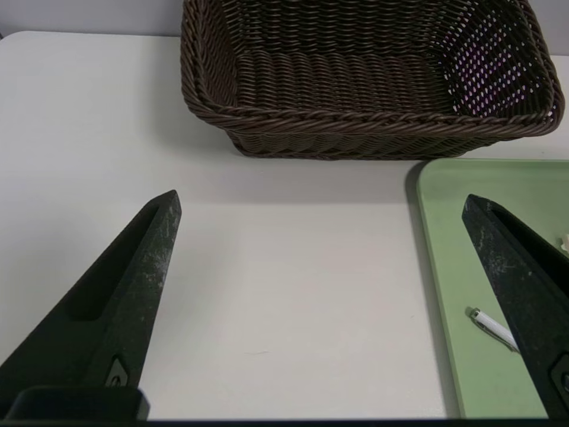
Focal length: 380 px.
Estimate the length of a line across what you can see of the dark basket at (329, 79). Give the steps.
Real size ≈ 29.5 cm
Edges: (182, 79), (557, 79)
Apparent size = 557 - 182 = 375 px
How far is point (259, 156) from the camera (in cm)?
36.0
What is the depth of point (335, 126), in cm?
26.7
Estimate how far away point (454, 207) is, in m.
0.36
